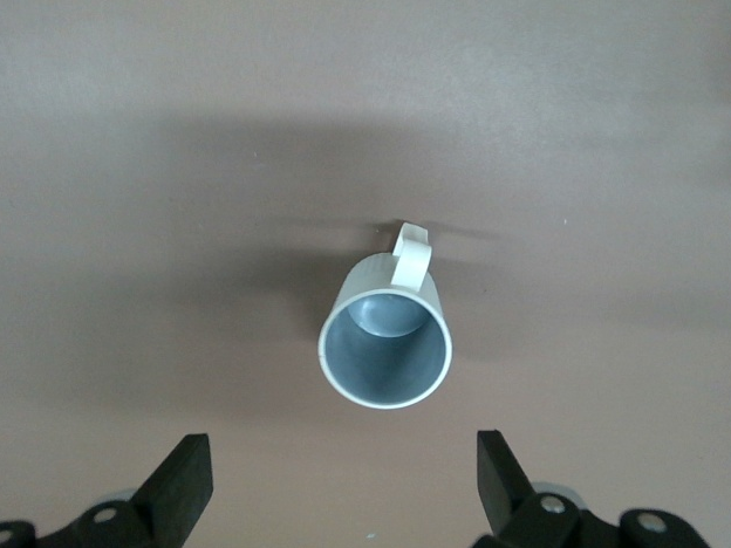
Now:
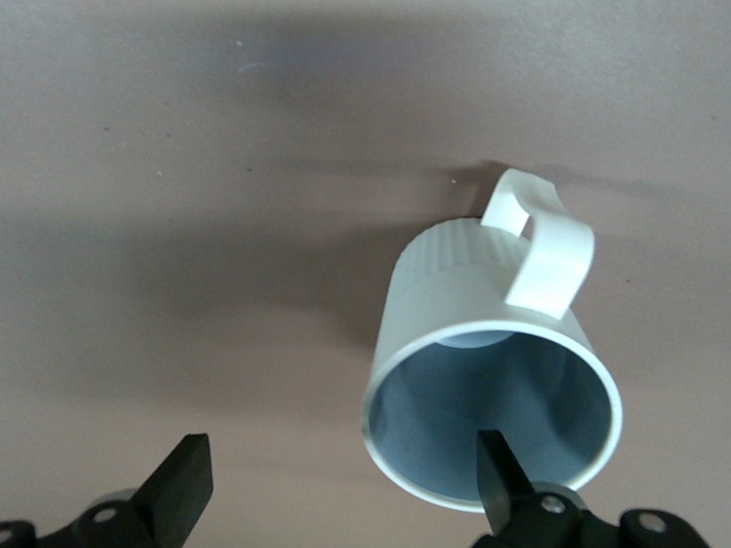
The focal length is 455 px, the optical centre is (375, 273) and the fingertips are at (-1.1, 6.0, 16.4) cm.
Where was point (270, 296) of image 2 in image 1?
[262, 307]
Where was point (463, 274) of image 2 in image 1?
[375, 275]
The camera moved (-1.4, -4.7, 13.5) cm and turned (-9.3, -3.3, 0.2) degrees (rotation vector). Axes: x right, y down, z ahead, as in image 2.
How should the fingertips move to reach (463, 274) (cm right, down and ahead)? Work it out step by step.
In image 1: (375, 275)
Lens distortion: small
Corrected for the turn = (375, 275) rotated by (9.3, 3.3, -0.2) degrees = (401, 200)
Parallax in y = 200 - 274 = -74 px
Pixels from centre = 200 - 273 = -73 px
Depth = (focal length · move down - pixels from centre · move ahead) / parallax = (455 · (-4.7) - (-73) · 13.5) / (-74) = (-2138.5 - (-985.5)) / (-74) = -1153 / (-74) = 15.6 cm
Right of the camera = (x - centre x) · depth / focal length = (463 - 375) · 15.6 / 455 = 3.0 cm
Down from the camera = (y - centre y) · depth / focal length = (274 - 273) · 15.6 / 455 = 0.0 cm
From the fingertips = (right, down, depth) - fingertips = (3.0, 0.0, 15.6) - (-1.1, 6.0, 16.4) = (4.1, -6.0, -0.8) cm
Is that point where the fingertips would close? no
